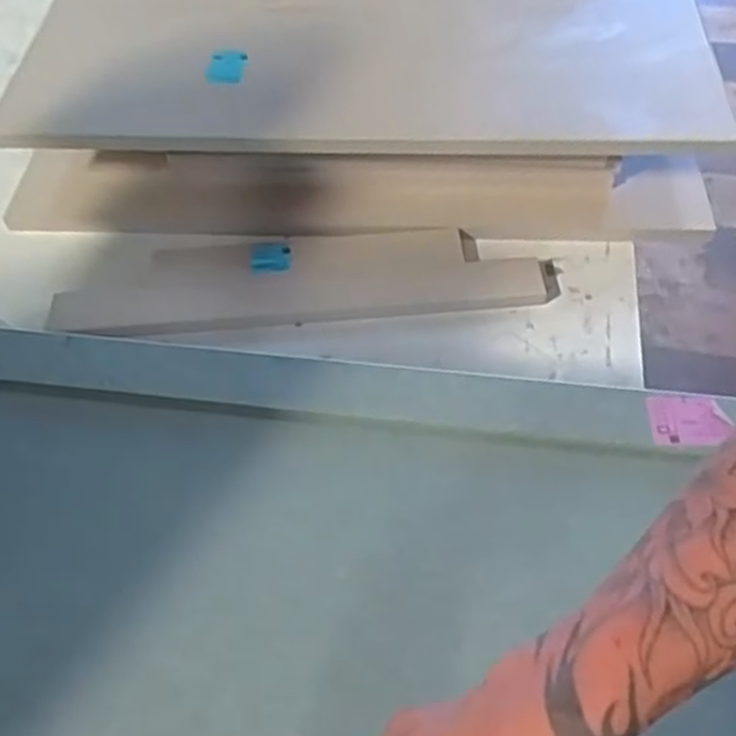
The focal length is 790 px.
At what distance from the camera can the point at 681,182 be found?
0.848 m

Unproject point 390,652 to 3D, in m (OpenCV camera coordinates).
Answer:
(0.014, 0.178, 0.492)

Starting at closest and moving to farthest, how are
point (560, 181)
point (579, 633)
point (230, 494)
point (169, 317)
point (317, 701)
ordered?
point (579, 633) < point (317, 701) < point (230, 494) < point (169, 317) < point (560, 181)

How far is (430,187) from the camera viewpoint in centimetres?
85.5

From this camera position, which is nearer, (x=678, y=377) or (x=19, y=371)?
(x=19, y=371)

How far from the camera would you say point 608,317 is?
0.779m

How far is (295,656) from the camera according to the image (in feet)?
1.595

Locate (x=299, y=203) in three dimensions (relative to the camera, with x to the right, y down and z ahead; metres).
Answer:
(-0.072, -0.175, 0.836)

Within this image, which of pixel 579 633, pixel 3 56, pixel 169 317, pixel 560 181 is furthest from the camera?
pixel 3 56

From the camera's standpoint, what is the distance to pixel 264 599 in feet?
1.652

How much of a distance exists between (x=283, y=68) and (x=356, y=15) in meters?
0.115

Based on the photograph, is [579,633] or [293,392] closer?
[579,633]

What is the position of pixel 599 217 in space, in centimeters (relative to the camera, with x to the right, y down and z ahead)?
(24.7, -16.0, 84.1)

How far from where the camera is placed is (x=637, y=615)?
0.293m

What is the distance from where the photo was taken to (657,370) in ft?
5.520

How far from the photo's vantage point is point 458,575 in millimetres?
516

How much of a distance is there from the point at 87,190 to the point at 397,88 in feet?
1.119

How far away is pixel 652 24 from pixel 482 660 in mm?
737

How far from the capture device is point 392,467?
0.556 metres

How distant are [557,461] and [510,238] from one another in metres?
0.342

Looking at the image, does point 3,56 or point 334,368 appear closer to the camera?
point 334,368

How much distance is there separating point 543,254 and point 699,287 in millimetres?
1142

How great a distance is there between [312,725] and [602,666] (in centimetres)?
23.5
